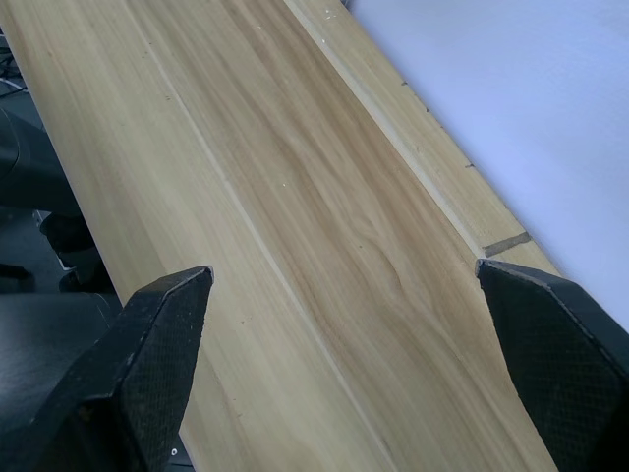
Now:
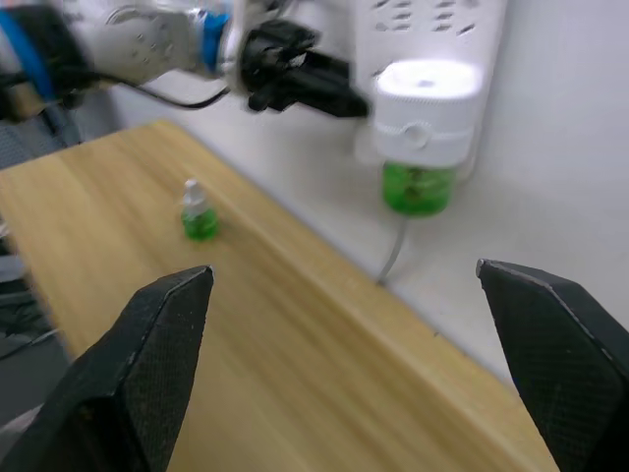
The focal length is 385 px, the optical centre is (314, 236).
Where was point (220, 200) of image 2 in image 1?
out of view
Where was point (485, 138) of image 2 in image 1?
out of view
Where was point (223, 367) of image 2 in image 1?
[158, 57]
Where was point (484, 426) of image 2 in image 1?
[422, 177]
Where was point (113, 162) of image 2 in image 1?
out of view
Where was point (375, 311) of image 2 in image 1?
[347, 50]
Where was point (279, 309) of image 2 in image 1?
[238, 22]
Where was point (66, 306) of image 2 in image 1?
out of view
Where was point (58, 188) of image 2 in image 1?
out of view
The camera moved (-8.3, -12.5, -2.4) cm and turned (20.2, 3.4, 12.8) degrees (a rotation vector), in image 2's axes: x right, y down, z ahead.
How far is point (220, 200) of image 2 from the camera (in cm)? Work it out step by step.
Match in image 1: out of view, so can't triangulate
Estimated depth ≈ 54.3 cm
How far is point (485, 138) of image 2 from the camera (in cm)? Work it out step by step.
Match in image 1: out of view, so can't triangulate
Estimated depth ≈ 28.0 cm
